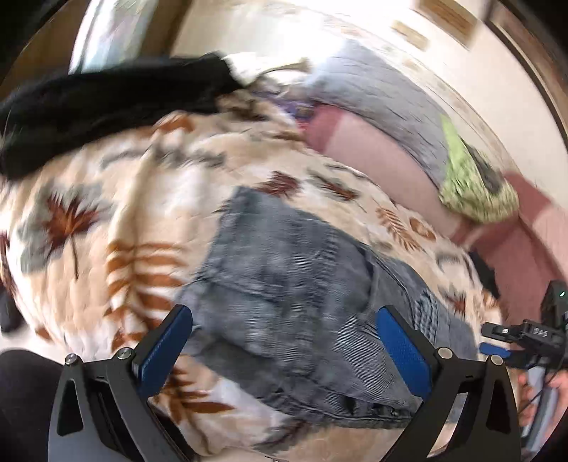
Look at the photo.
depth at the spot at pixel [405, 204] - 69.6 cm
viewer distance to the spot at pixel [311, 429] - 12.9 cm
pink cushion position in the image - [366, 149]
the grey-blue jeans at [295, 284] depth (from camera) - 16.9 cm
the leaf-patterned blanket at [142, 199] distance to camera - 19.5 cm
